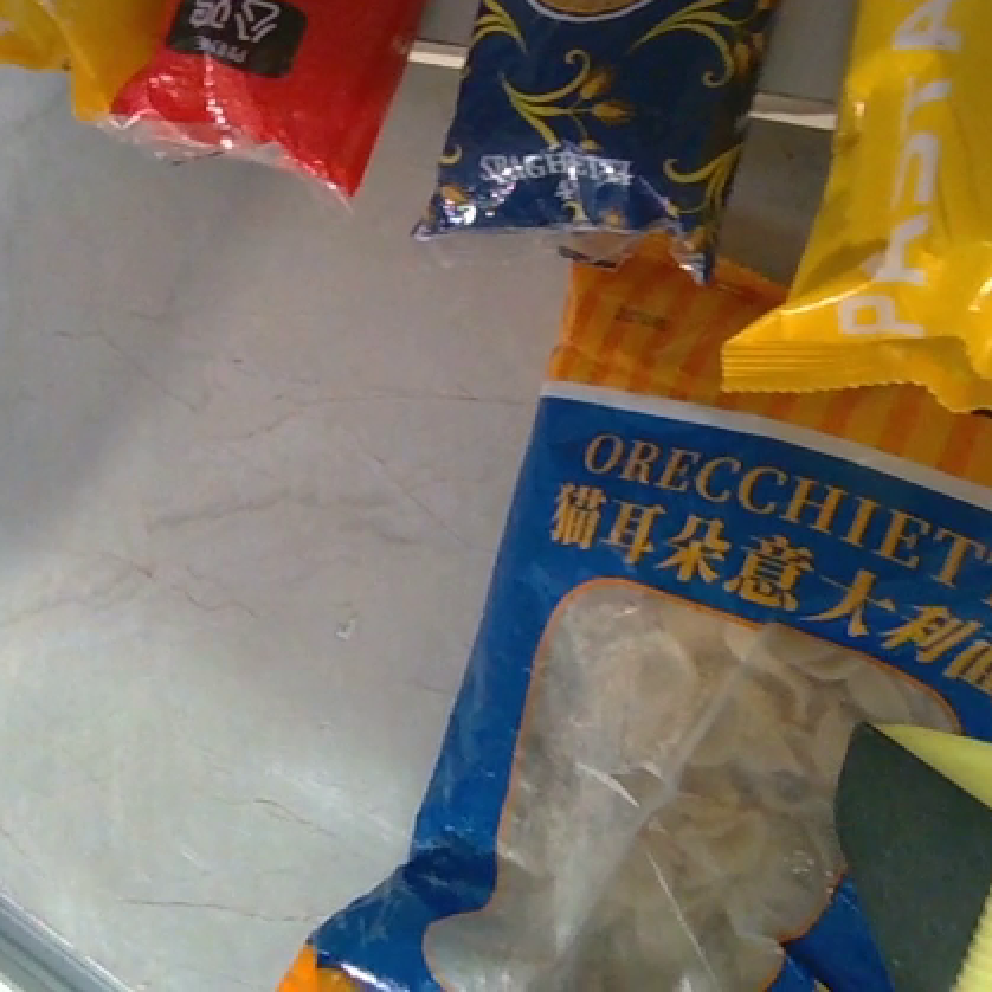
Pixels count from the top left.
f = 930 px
Suppose the photo fades out column by column, beginning on the left. Is the yellow pack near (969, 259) gone before the middle of the picture? No
Does moving the yellow pack to the image centre require decreasing its x-coordinate? Yes
